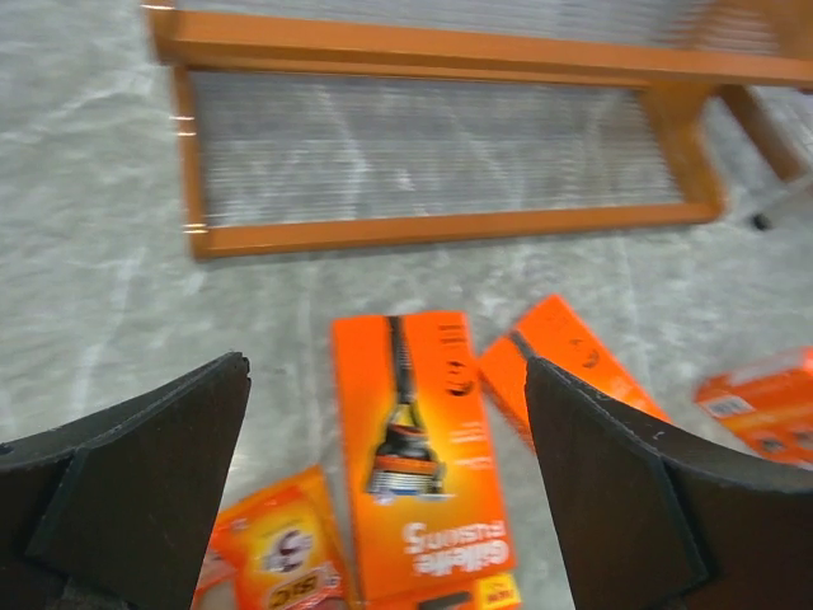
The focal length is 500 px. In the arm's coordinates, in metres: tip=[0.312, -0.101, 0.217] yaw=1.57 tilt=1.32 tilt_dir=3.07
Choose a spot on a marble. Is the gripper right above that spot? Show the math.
Marble: at (111, 311)
Going straight down, the gripper lands at: (313, 458)
Gap right in the image ≈ -0.142 m
Gap up in the image ≈ 0.085 m
Image right, in the arm's axes = (cos(yaw), sin(yaw)) = (cos(1.57), sin(1.57)) = (0.001, 1.000)
Image up, in the arm's axes = (-sin(yaw), cos(yaw)) = (-1.000, 0.001)
Move = gap right × image right + gap up × image up = -0.142 × (0.001, 1.000) + 0.085 × (-1.000, 0.001) = (-0.085, -0.142) m
Target = tip + move = (0.312, -0.101) + (-0.085, -0.142) = (0.227, -0.243) m
Length of the move = √((-0.085)² + (-0.142)²) = 0.165 m
Lined up (within 0.02 m)? 0.165 ≥ 0.02, so no
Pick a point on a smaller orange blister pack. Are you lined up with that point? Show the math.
Smaller orange blister pack: at (275, 543)
Going straight down, the gripper lands at: (313, 458)
Gap right in the image ≈ -0.019 m
Gap up in the image ≈ -0.051 m
Image right, in the arm's axes = (cos(yaw), sin(yaw)) = (cos(1.57), sin(1.57)) = (0.001, 1.000)
Image up, in the arm's axes = (-sin(yaw), cos(yaw)) = (-1.000, 0.001)
Move = gap right × image right + gap up × image up = -0.019 × (0.001, 1.000) + (-0.051) × (-1.000, 0.001) = (0.051, -0.019) m
Target = tip + move = (0.312, -0.101) + (0.051, -0.019) = (0.363, -0.120) m
Length of the move = √(0.051² + (-0.019)²) = 0.054 m
Lined up (within 0.02 m)? 0.054 ≥ 0.02, so no
